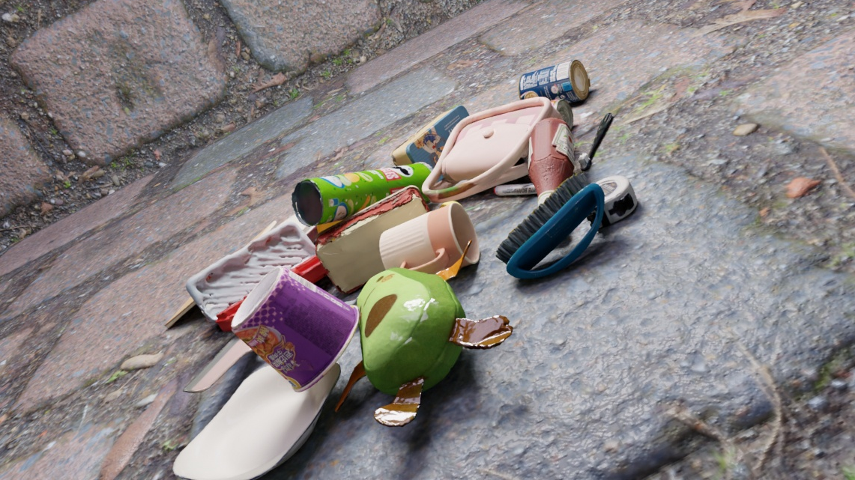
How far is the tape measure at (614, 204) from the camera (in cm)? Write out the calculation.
Edge pixels: (613, 175), (620, 220)
True span parallel to the image plane ≈ 5.5 cm
Span in pixels = √((620 - 613)² + (220 - 175)²) = 46 px
Focal length ≈ 690 px
Depth = focal length × true span / span in pixels = 690 × 5.5 / 46 = 82.5 cm
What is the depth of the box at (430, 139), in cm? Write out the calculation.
Edge pixels: (395, 164), (466, 109)
True span parallel to the image plane ≈ 16.1 cm
Span in pixels = √((466 - 395)² + (164 - 109)²) = 90 px
Depth = focal length × true span / span in pixels = 690 × 16.1 / 90 = 123.4 cm
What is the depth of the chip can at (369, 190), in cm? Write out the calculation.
Edge pixels: (291, 196), (428, 175)
True span parallel to the image plane ≈ 21.1 cm
Span in pixels = √((428 - 291)² + (196 - 175)²) = 139 px
Depth = focal length × true span / span in pixels = 690 × 21.1 / 139 = 104.7 cm
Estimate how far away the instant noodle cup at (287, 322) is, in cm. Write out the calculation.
Edge pixels: (255, 286), (337, 361)
True span parallel to the image plane ≈ 11.8 cm
Span in pixels = √((337 - 255)² + (361 - 286)²) = 111 px
Depth = focal length × true span / span in pixels = 690 × 11.8 / 111 = 73.4 cm
